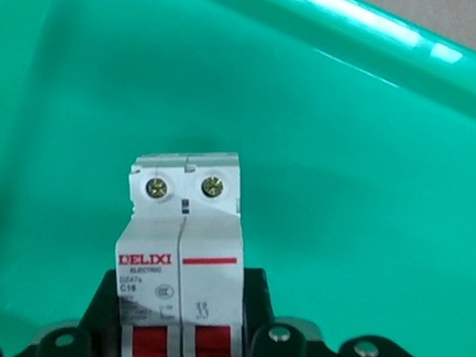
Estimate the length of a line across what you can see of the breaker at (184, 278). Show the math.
Actual size ≈ 3.5 cm
Endpoints: (117, 278), (242, 278)
Size in pixels = 242 − 117 = 125 px
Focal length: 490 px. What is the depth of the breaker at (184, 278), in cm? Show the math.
Depth = focal length × actual size / size in pixels = 490 × 3.5 / 125 = 13.7 cm
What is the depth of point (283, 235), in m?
0.236
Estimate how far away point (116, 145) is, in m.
0.234
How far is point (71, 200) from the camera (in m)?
0.243
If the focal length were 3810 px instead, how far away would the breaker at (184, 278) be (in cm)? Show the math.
Depth = focal length × actual size / size in pixels = 3810 × 3.5 / 125 = 106.7 cm
